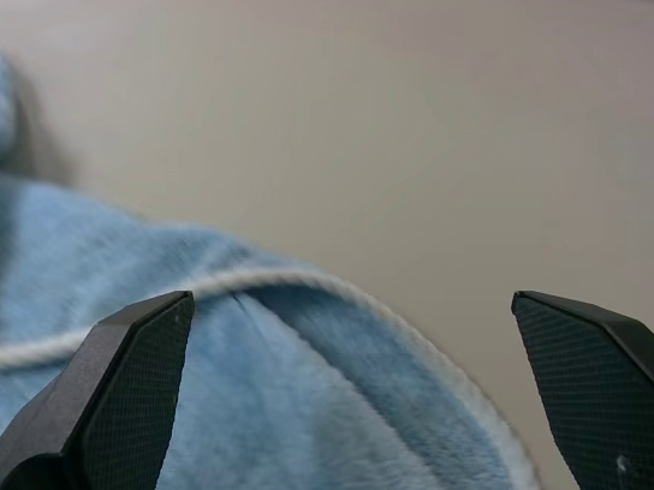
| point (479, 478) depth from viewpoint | 0.151m |
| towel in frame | 1 |
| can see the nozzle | 0 |
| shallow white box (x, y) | Shallow white box not visible |
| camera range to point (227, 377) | 0.160m |
